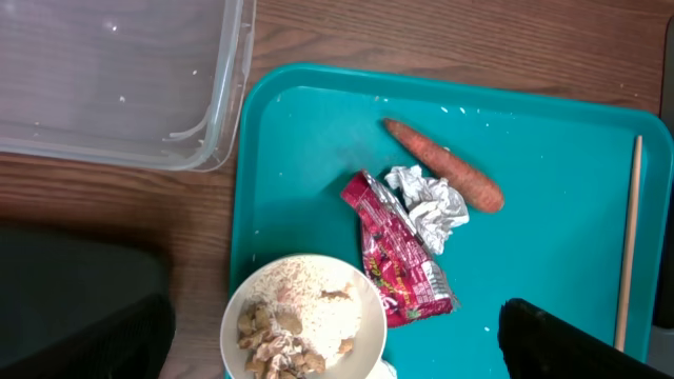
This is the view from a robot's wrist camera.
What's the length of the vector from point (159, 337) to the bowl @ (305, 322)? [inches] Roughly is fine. 8 inches
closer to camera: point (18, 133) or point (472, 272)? point (18, 133)
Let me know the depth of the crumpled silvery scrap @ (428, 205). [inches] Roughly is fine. 10 inches
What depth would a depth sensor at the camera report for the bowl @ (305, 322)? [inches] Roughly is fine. 11 inches
